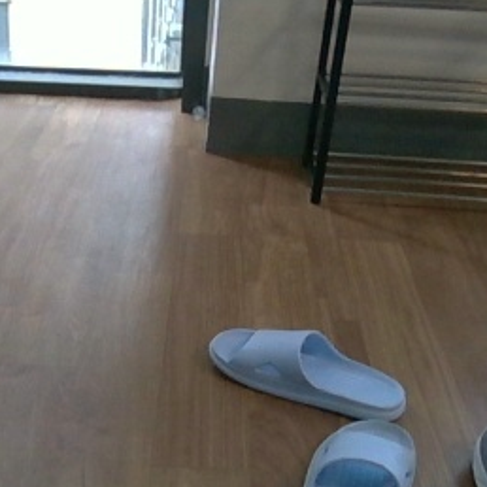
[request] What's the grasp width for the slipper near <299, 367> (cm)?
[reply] About 8.0 centimetres.
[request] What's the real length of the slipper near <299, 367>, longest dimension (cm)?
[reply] About 23.0 centimetres.
